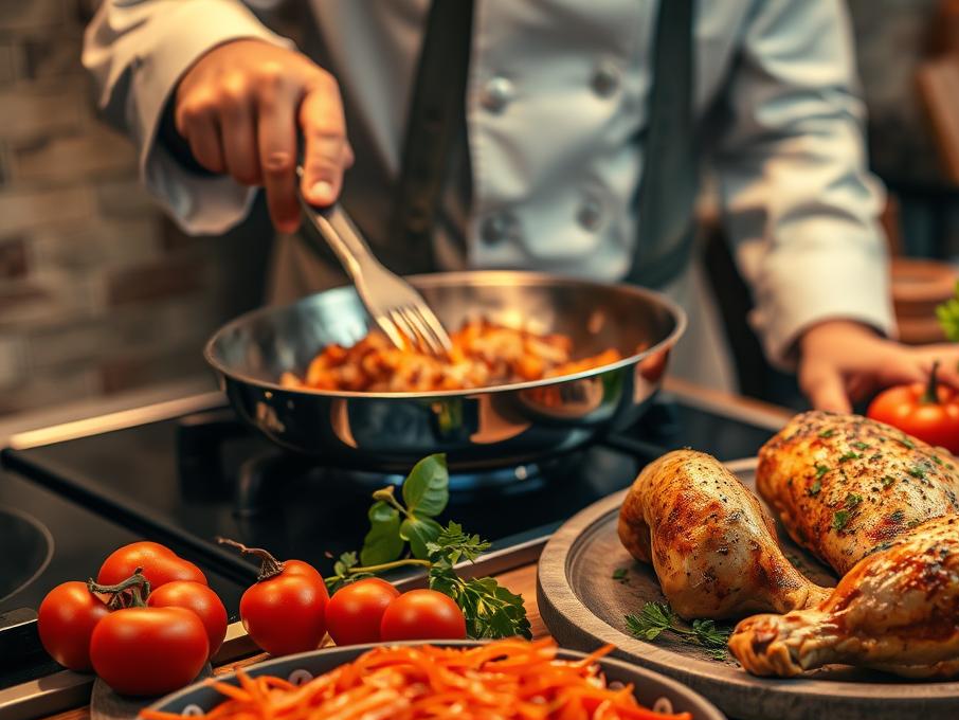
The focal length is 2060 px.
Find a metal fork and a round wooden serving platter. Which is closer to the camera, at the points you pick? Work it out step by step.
Metal fork: at (380, 285), depth ≈ 123.3 cm
Round wooden serving platter: at (873, 693), depth ≈ 93.7 cm
Depths: 93.7 < 123.3
Closer to the camera: round wooden serving platter
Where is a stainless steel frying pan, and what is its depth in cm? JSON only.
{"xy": [453, 412], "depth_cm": 114.2}
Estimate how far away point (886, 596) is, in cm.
94.2
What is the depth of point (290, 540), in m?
1.17
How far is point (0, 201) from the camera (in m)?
1.68
